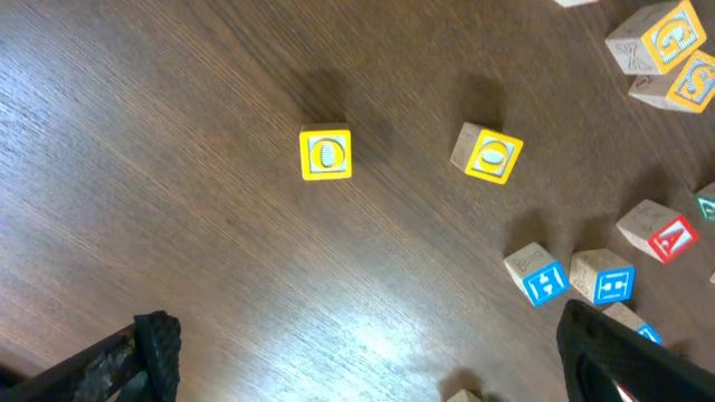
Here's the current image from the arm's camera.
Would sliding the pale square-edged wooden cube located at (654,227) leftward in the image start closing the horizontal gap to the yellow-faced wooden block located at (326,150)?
yes

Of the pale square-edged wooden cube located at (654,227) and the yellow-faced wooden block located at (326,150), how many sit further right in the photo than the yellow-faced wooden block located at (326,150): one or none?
one

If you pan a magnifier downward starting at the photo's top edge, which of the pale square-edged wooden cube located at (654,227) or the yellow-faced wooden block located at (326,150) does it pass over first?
the yellow-faced wooden block

